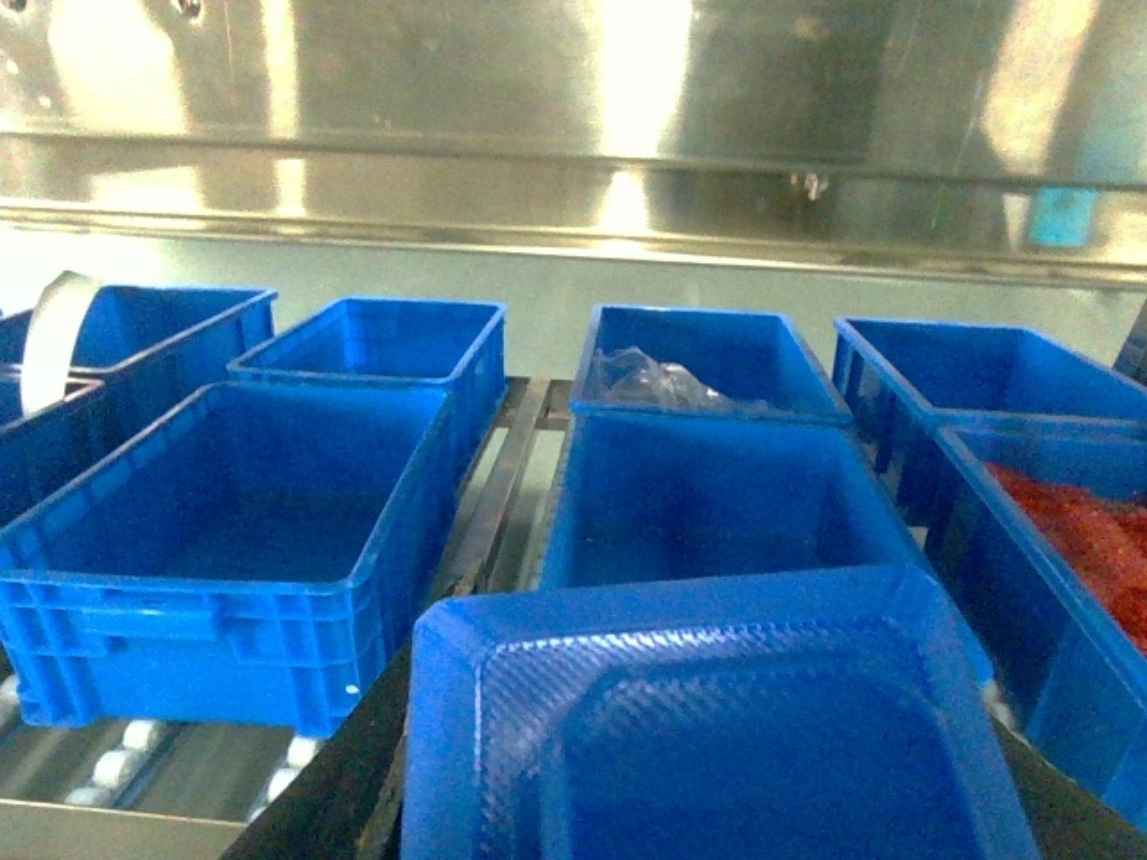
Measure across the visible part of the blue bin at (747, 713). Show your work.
Actual span ≈ 5.2 cm
Opposite edges: (411, 713), (984, 713)
Apparent span = 984 - 411 = 573 px
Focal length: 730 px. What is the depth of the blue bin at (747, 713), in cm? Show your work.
Distance from the camera = focal length * actual span / apparent span = 730 * 5.2 / 573 = 6.6 cm
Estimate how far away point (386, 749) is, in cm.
6.9
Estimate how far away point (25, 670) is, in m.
0.568
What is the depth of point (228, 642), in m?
0.568
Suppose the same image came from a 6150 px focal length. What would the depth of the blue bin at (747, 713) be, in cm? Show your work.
Distance from the camera = focal length * actual span / apparent span = 6150 * 5.2 / 573 = 55.8 cm
